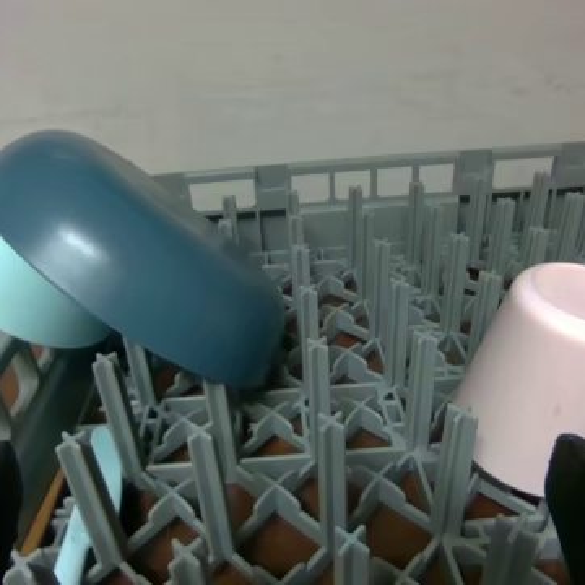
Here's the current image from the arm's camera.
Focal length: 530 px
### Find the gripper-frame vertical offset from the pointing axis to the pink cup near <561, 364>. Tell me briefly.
The gripper should go 4.0 cm down.

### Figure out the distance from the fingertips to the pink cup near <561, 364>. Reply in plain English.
Straight-line range from the fingertips to the pink cup near <561, 364>: 15.5 cm.

